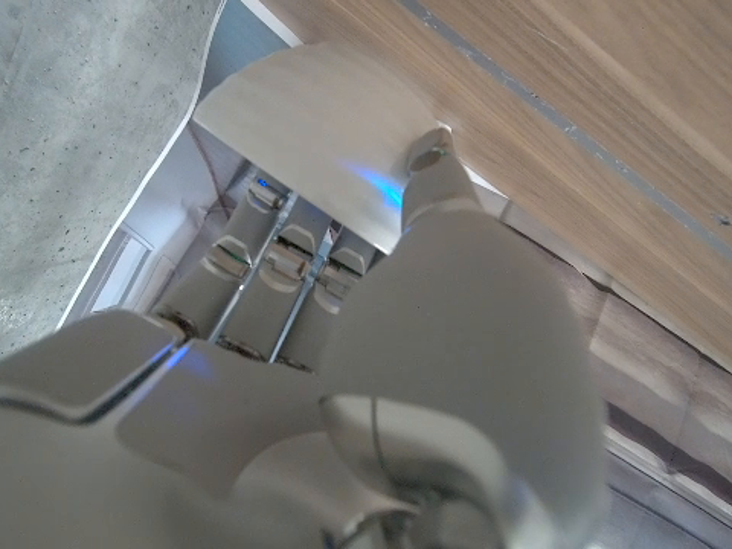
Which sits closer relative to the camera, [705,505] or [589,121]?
[589,121]

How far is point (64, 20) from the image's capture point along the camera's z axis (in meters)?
0.36

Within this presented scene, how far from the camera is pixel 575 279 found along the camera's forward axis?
62.2cm

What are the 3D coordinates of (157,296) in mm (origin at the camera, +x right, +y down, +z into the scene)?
(-348, 35, 536)

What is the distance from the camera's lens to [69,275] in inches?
23.60

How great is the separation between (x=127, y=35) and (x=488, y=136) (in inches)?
20.10

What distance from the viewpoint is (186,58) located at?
60.9 cm

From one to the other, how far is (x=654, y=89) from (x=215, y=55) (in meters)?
0.49

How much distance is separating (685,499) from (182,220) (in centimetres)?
96.3

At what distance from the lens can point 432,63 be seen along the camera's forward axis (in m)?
0.37

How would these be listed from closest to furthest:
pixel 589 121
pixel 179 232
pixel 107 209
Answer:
1. pixel 589 121
2. pixel 179 232
3. pixel 107 209

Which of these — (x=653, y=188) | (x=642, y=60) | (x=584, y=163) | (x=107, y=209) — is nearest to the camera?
(x=642, y=60)

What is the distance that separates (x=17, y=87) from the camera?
0.35 metres

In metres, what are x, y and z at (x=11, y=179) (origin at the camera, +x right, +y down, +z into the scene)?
(-0.447, -0.111, 0.395)

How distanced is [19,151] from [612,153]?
0.65m

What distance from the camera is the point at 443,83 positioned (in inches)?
15.27

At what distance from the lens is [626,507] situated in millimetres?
600

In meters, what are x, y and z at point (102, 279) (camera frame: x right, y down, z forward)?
(-0.368, 0.007, 0.445)

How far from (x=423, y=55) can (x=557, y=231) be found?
36.3 cm

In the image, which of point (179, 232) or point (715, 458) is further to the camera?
point (715, 458)

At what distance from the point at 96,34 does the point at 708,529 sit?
3.959ft

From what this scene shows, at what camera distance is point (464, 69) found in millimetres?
343

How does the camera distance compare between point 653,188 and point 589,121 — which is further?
point 653,188
